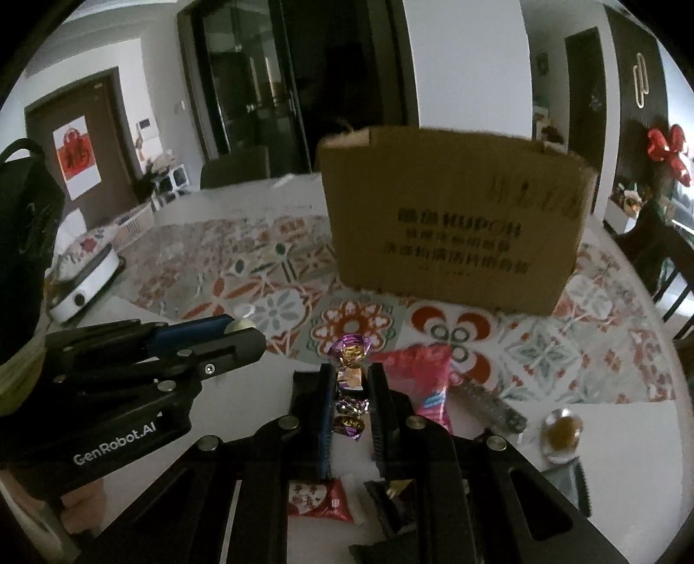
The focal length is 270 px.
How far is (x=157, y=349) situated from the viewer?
0.113 metres

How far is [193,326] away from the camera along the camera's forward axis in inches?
5.05

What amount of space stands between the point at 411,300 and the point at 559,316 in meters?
0.163

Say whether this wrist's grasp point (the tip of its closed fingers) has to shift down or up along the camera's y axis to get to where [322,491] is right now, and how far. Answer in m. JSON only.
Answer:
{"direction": "down", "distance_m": 0.076}

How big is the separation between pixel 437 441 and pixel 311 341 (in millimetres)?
186

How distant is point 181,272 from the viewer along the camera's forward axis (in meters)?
0.391

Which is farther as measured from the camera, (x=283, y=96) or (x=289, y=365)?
(x=283, y=96)

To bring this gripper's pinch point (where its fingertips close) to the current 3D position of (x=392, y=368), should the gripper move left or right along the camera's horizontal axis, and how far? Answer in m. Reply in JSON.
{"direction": "right", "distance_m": 0.027}

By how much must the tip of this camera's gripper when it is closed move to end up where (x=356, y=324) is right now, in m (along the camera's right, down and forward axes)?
(0.004, -0.013, 0.121)

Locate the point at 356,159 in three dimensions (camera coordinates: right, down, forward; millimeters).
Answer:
(4, -109, 188)

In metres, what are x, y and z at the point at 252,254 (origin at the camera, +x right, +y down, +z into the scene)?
(-0.151, -0.068, 0.388)

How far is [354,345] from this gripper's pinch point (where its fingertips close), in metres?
0.014

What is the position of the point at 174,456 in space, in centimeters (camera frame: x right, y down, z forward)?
(-14.8, 13.2, 15.8)

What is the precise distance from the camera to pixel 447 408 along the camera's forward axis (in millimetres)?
174

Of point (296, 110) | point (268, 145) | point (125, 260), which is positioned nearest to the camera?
point (125, 260)

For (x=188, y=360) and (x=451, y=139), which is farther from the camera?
(x=451, y=139)

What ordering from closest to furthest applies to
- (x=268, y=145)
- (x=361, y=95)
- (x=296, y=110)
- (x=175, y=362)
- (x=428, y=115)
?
(x=175, y=362) < (x=428, y=115) < (x=361, y=95) < (x=296, y=110) < (x=268, y=145)

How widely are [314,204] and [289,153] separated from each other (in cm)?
134.8

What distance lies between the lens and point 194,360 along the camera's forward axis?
0.090 meters

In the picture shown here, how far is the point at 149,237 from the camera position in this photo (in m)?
0.607

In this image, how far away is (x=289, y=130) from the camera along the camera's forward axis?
143.8cm

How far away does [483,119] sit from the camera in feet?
3.186

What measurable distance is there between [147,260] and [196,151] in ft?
5.542

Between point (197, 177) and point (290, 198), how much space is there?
1775 millimetres

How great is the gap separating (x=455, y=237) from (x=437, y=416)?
0.449ft

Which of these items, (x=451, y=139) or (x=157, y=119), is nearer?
(x=451, y=139)

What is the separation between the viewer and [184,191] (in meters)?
1.707
